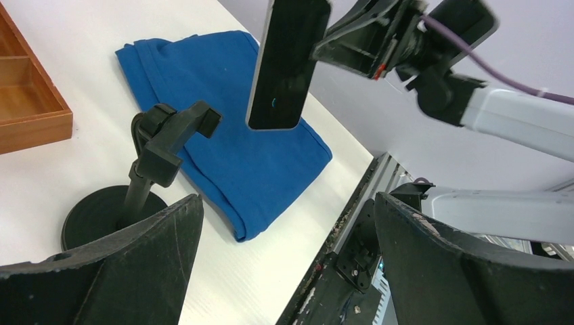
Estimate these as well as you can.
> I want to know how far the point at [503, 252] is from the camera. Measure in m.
Around 0.075 metres
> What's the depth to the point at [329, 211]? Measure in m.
Around 0.537 metres
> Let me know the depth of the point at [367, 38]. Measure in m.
Around 0.327 metres
